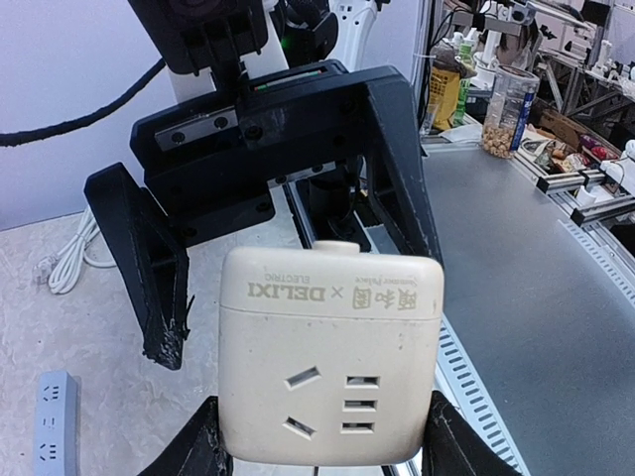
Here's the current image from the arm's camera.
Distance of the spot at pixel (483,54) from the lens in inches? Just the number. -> 42.5
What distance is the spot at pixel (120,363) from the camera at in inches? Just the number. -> 13.7
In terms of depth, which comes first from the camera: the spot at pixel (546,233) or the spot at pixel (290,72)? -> spot at pixel (290,72)
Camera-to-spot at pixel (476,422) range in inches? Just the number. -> 11.9
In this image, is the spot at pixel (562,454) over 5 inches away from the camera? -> yes
